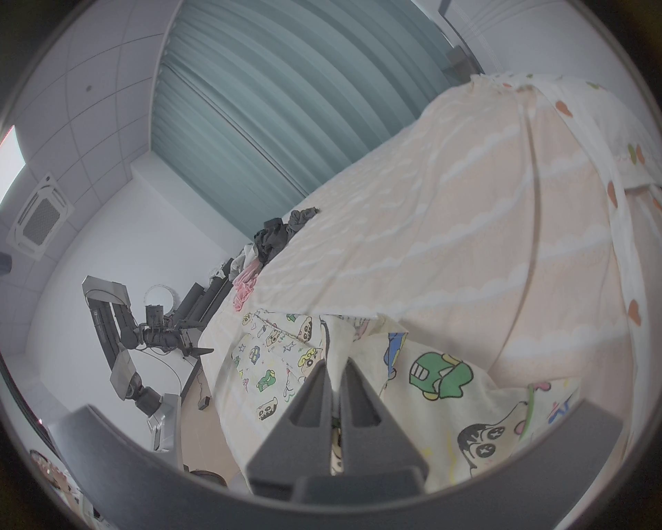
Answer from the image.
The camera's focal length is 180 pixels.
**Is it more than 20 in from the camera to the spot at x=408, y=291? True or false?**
false

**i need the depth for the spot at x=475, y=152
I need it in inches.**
About 6.0 in.

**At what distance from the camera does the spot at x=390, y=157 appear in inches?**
About 24.2 in.

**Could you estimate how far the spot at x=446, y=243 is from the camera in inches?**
Somewhere near 7.1 in.

